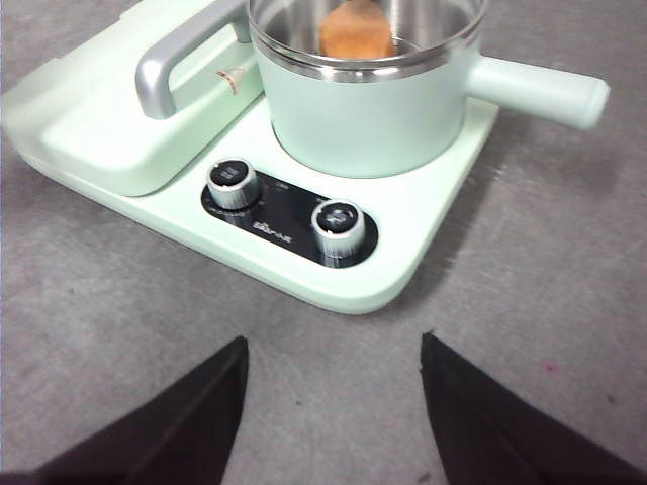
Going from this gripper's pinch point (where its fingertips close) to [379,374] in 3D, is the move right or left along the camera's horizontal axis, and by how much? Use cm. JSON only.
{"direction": "right", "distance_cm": 3.0}

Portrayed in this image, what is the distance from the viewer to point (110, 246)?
14.86 inches

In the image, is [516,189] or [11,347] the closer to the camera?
[11,347]

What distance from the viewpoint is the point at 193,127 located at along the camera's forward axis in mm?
339

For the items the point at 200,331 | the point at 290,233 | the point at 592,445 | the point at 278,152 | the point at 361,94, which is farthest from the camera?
the point at 278,152

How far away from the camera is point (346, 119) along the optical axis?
0.287 meters

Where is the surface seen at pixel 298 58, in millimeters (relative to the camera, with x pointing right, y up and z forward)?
(-19, 107, 268)

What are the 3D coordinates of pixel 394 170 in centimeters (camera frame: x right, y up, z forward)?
(4.5, 5.0, 32.4)

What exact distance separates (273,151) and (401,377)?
0.191 meters

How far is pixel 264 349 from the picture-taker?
31.4cm

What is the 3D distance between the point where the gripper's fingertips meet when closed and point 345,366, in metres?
0.187

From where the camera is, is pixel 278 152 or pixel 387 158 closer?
pixel 387 158

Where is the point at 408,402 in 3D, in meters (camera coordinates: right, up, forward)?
(0.048, -0.101, 0.286)

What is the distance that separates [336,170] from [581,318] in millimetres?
197

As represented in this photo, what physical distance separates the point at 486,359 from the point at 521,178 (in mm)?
172

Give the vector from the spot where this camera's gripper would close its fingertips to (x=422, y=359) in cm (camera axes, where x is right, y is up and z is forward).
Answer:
(2.6, -0.6, 1.3)

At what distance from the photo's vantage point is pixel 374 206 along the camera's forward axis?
0.313 metres

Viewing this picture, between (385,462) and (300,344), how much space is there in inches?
3.61

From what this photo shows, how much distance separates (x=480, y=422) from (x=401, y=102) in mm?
230

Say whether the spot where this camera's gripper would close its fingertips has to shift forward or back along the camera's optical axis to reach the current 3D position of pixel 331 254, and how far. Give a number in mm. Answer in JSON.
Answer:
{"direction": "forward", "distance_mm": 163}

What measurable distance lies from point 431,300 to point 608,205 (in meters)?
0.170

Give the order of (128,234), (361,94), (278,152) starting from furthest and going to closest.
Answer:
(128,234) → (278,152) → (361,94)

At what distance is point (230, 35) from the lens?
1.248ft

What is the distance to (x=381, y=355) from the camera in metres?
0.306

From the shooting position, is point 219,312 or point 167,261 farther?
point 167,261

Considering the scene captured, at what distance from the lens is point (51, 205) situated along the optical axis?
1.343 ft

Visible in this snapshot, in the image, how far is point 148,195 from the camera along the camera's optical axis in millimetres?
332
